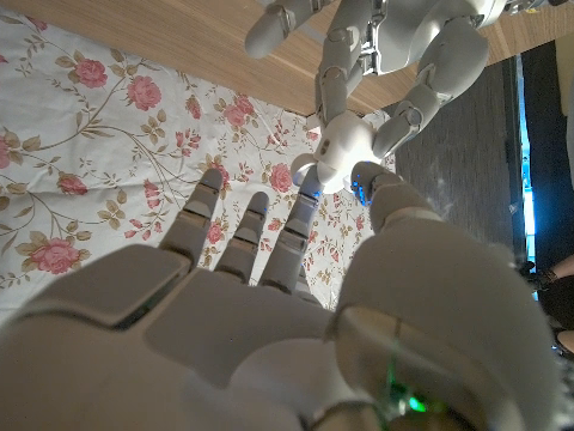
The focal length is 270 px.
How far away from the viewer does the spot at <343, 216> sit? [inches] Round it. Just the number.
38
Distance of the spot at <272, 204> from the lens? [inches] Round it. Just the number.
30
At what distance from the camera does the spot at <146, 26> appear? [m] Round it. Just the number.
0.48
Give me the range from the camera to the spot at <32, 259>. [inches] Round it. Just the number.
18
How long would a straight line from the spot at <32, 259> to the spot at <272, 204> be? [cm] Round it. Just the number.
50
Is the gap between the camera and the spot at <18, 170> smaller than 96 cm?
Yes.
